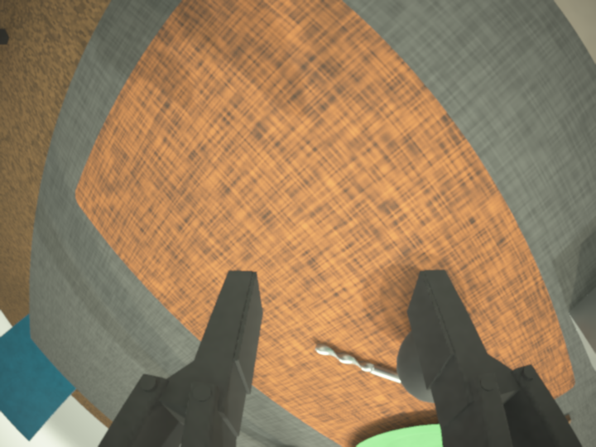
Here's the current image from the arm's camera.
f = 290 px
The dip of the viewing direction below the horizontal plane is 64 deg.
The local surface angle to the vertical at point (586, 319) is 0 deg.
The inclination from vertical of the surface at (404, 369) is 25 deg.
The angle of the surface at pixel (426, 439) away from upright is 90 deg.
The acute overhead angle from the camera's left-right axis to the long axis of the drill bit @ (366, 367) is 21 deg.
